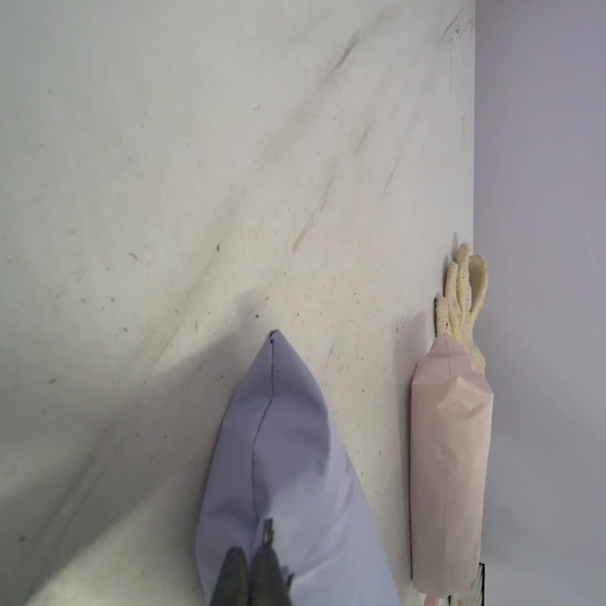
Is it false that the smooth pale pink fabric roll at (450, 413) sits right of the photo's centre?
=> No
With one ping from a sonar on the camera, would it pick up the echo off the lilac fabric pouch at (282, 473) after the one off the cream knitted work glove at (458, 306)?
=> No
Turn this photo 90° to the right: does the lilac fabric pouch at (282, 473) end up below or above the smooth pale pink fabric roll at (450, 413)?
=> Above
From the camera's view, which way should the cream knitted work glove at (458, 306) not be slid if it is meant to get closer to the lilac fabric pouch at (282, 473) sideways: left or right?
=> Right
